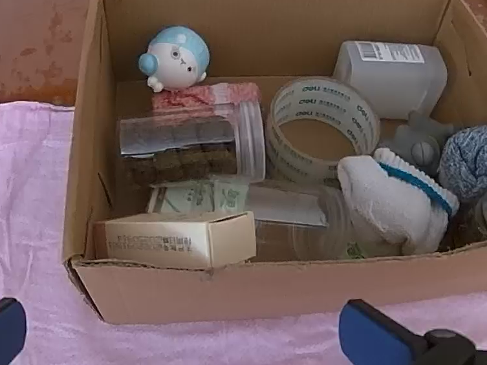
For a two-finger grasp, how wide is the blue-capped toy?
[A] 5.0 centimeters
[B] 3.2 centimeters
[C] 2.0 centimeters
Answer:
[A] 5.0 centimeters
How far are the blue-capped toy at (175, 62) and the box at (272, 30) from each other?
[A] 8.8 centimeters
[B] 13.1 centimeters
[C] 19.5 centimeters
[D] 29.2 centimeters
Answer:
[A] 8.8 centimeters
